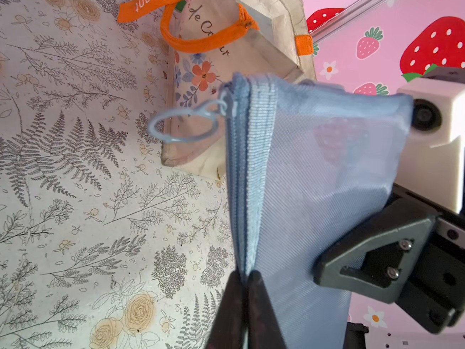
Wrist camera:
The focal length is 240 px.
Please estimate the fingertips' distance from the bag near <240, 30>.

247 mm

